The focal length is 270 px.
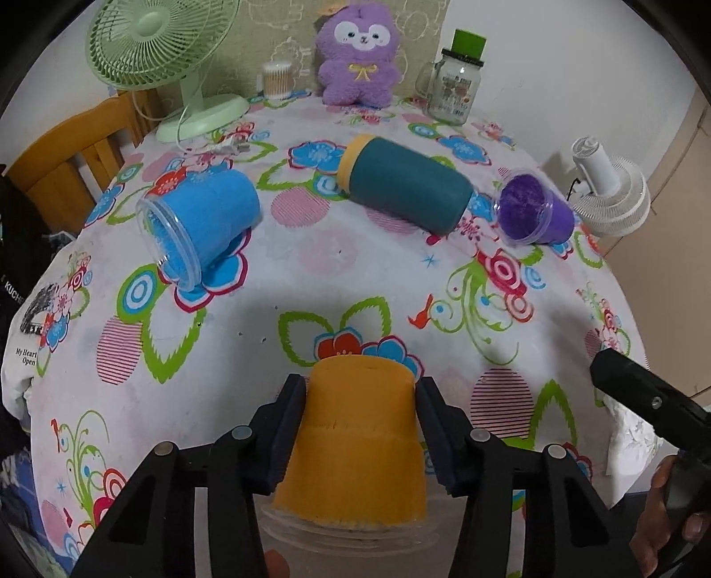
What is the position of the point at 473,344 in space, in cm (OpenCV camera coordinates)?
(8.3, 2.5, 18.4)

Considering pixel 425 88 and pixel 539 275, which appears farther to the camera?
pixel 425 88

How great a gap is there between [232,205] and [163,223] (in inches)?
2.23

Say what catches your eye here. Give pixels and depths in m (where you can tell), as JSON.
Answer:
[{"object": "orange cup", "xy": [356, 440], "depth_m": 0.094}, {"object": "purple cup", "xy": [533, 216]}, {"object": "flowered tablecloth", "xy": [338, 262], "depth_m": 0.205}, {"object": "blue cup", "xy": [200, 231], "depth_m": 0.148}, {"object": "purple plush", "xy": [358, 54]}, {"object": "teal tumbler", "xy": [405, 191], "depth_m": 0.200}]

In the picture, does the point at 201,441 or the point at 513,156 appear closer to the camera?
the point at 201,441

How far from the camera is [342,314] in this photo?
0.18 m

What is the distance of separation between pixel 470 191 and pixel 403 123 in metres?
0.25

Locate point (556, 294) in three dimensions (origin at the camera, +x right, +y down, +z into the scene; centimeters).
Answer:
(19.6, -1.5, 21.8)

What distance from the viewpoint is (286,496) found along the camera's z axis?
0.09 m

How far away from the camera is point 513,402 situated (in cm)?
16.5

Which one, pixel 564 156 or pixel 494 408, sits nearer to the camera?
pixel 494 408

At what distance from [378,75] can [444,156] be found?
194 millimetres

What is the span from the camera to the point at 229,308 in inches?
7.00

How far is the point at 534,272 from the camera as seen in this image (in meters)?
0.23

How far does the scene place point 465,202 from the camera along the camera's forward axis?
7.64 inches

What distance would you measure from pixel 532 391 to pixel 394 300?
12.8cm

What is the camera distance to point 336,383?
11.1 centimetres

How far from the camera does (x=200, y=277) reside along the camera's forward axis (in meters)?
0.16
